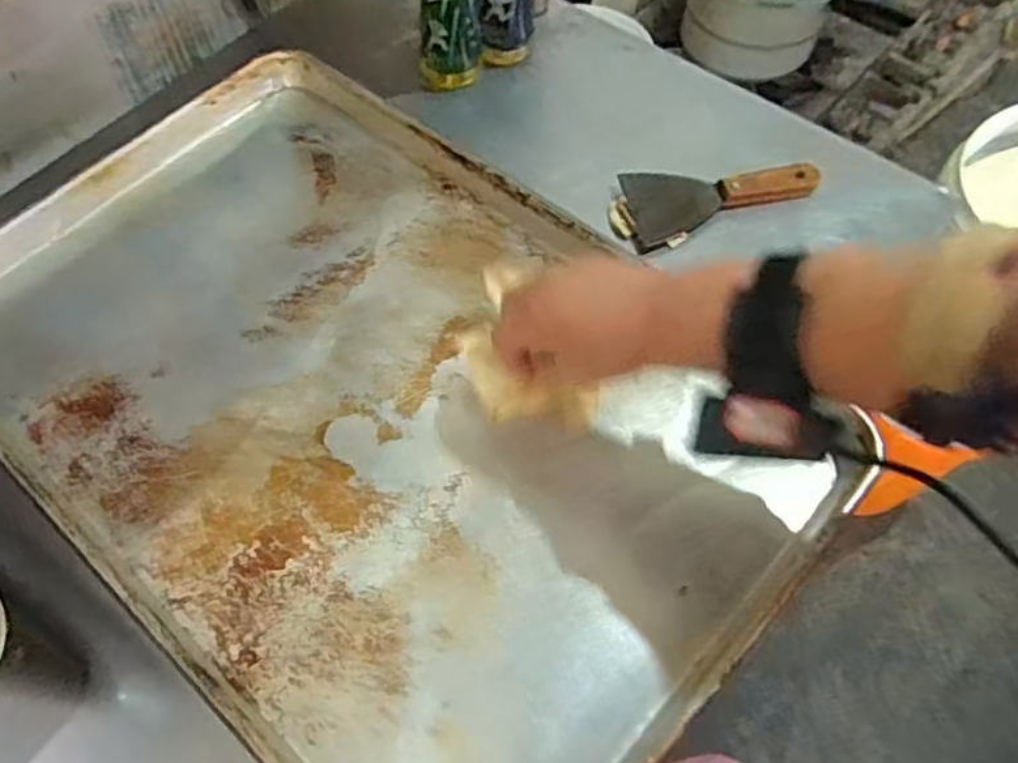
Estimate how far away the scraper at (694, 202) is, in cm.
73.1
